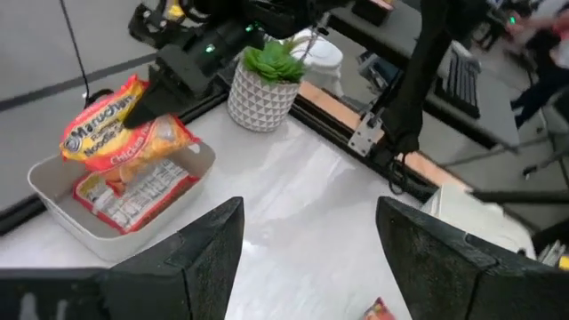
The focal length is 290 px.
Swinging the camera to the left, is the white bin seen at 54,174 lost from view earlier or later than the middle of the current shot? later
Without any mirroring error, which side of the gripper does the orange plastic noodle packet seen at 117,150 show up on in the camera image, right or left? left
